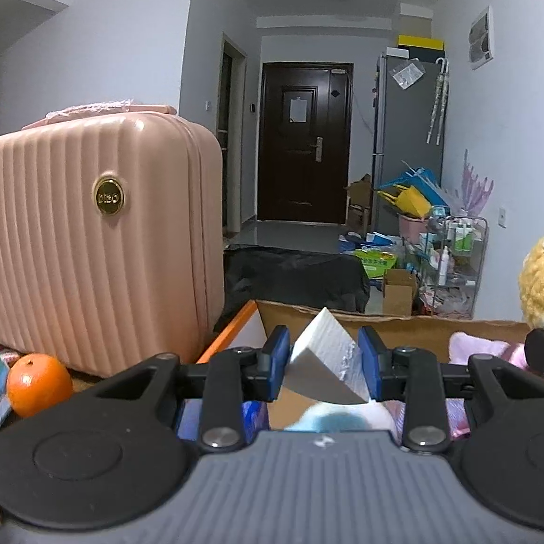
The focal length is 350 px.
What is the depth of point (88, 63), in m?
2.130
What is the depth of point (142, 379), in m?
0.082
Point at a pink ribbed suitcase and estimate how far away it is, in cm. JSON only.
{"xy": [90, 223], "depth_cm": 22.1}
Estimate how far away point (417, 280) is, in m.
2.160
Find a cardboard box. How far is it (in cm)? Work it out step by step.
Location: (399, 289)
Edge pixels: (383, 291), (415, 293)
Span in pixels = sqrt((415 - 383)**2 + (293 - 291)**2) = 32 px
Physical span ~ 18.5 cm
Depth = focal length * physical span / span in pixels = 350 * 18.5 / 32 = 202.3 cm
